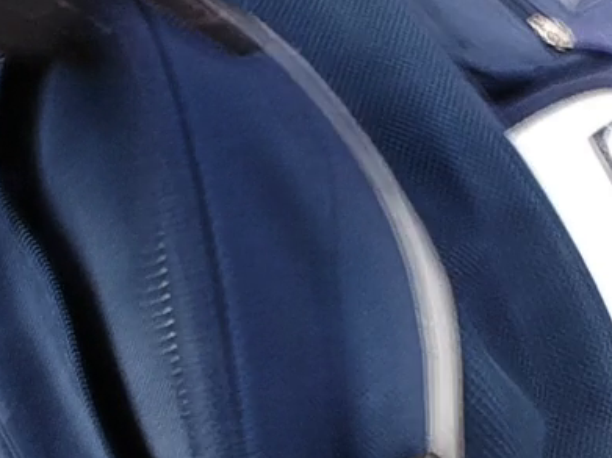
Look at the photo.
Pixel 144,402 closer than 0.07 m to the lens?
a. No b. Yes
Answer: a
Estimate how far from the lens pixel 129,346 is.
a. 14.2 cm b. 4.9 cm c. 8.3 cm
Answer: a
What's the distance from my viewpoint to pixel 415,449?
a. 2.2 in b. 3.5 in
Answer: b
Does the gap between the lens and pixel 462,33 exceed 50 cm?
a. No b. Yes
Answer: a
